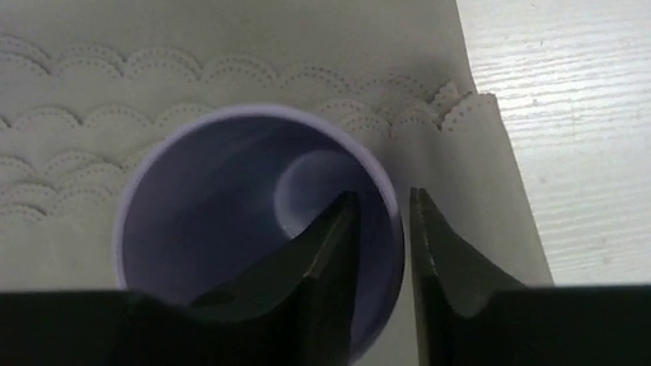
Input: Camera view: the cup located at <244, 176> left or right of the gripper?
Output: left
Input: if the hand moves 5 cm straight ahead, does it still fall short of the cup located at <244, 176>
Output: Nope.
